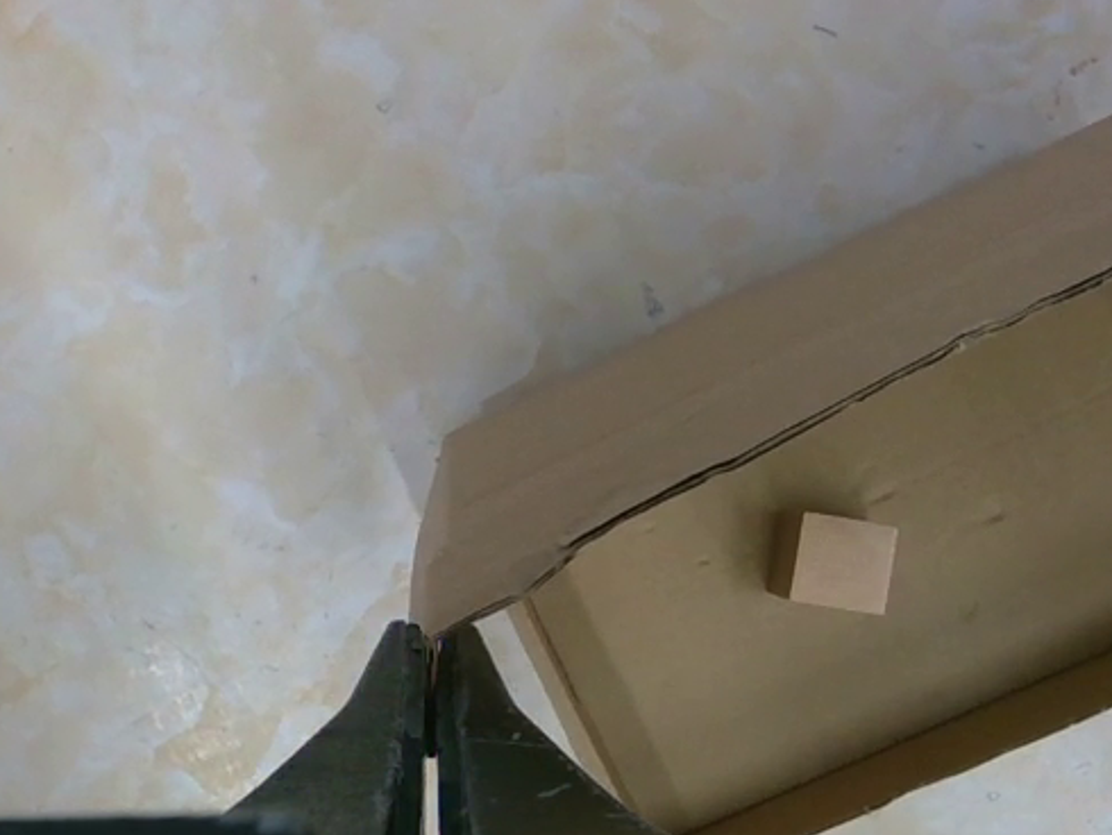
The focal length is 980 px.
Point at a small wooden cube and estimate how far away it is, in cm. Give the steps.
Pixel: (831, 550)
Edges: (774, 552), (890, 571)
Apparent size = √((890 - 774)² + (571 - 552)²) = 118 px
Real size ≈ 3.0 cm
Distance = focal length × real size / apparent size = 980 × 3.0 / 118 = 24.9 cm
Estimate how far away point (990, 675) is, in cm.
28.7
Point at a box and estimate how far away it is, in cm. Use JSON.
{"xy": [997, 384], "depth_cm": 28.0}
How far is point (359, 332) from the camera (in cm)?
29.4
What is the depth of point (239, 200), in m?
0.294
